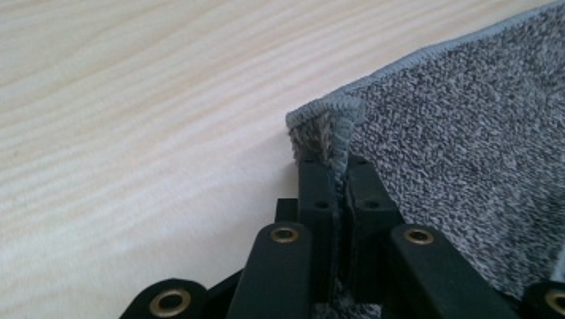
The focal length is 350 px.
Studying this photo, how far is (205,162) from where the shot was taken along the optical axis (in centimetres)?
14.0

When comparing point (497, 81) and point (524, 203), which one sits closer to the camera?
point (524, 203)

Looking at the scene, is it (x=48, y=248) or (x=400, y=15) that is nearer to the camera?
(x=48, y=248)

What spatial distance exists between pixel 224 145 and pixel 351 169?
0.063 m

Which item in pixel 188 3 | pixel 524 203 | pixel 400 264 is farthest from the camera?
pixel 188 3

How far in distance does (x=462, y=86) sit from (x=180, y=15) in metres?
0.144

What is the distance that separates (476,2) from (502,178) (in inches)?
5.02

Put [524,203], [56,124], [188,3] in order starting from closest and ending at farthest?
[524,203] → [56,124] → [188,3]

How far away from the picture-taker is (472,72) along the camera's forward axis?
6.19 inches

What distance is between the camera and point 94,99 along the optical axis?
15.4 cm

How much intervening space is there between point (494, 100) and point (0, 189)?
205mm

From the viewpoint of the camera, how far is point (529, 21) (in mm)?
172

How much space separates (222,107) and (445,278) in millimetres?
118

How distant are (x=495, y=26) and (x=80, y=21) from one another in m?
0.211

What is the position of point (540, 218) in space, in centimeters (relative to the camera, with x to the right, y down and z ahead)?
(9.0, 2.1, 11.4)

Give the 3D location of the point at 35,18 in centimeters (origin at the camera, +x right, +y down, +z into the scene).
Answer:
(-12.1, -6.9, 17.7)

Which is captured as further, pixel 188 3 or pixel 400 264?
pixel 188 3

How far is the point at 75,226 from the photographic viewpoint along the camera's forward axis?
0.126 metres

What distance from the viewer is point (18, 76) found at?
6.23 inches

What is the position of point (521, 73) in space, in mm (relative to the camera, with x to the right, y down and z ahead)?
(116, -42, 160)

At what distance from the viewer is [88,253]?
12.2 centimetres

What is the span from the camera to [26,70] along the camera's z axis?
160mm

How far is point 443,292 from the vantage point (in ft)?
0.181
